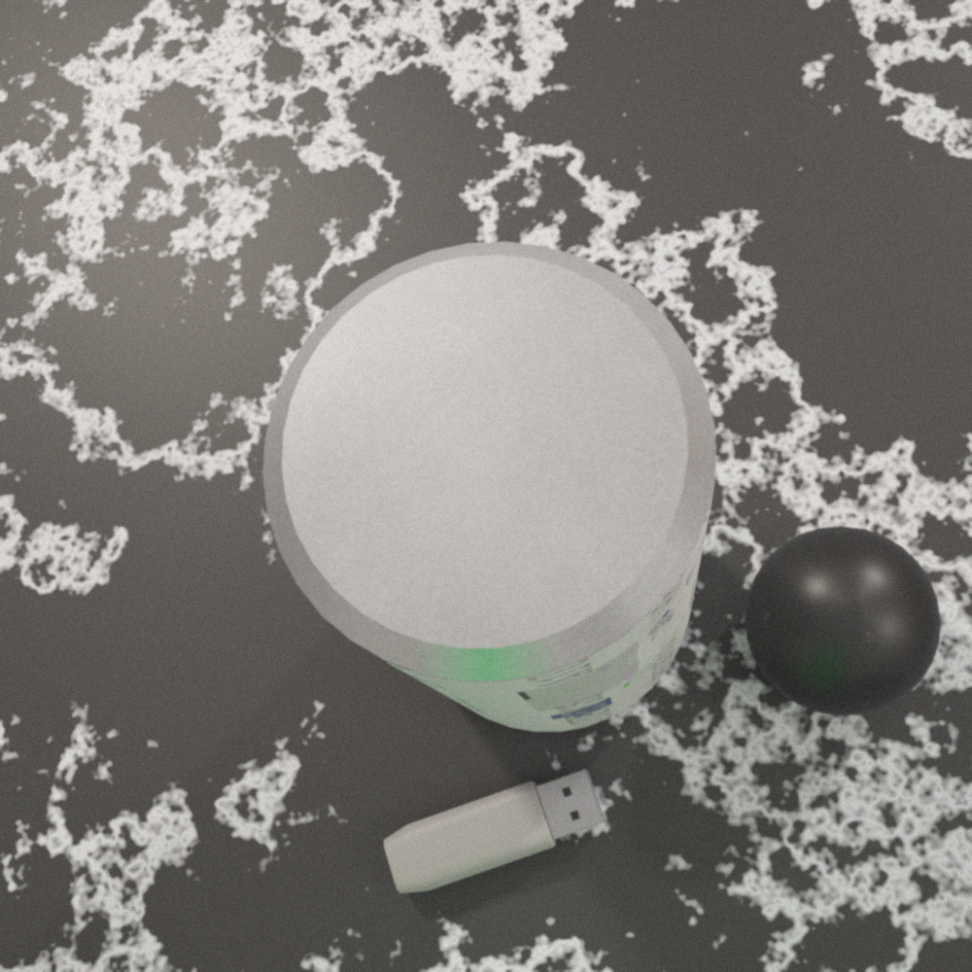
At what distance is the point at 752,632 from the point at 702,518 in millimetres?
94

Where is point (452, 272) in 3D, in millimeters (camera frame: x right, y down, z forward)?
(-5, -31, 184)

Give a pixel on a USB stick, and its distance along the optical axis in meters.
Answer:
(491, 832), 0.272 meters

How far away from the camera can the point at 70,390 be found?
323 mm

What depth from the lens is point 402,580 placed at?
0.173 metres

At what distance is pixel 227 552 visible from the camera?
306mm

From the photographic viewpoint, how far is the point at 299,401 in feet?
0.597

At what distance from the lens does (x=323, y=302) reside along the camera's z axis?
1.050 feet

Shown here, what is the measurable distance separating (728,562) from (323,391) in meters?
0.138

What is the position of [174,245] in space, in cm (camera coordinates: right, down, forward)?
(-8.2, -6.3, 33.0)

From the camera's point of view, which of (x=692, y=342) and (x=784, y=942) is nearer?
(x=784, y=942)

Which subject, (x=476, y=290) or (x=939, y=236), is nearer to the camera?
(x=476, y=290)

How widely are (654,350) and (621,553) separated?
0.030 metres

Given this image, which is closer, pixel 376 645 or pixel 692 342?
pixel 376 645

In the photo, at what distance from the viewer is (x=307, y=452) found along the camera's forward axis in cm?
18.0

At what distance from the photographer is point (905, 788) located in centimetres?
27.3

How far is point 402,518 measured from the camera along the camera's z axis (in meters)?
0.176
